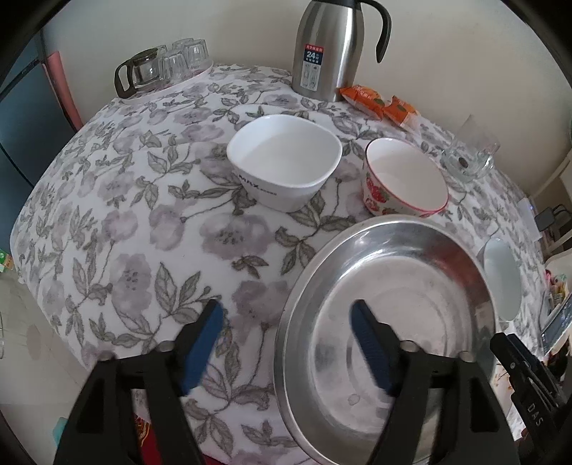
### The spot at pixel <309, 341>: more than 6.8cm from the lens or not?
yes

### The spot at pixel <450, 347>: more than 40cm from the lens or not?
no

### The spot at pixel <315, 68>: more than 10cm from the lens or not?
yes

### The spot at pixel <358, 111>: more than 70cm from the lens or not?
no

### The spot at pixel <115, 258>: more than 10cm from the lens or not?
yes

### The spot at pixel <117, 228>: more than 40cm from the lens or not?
no

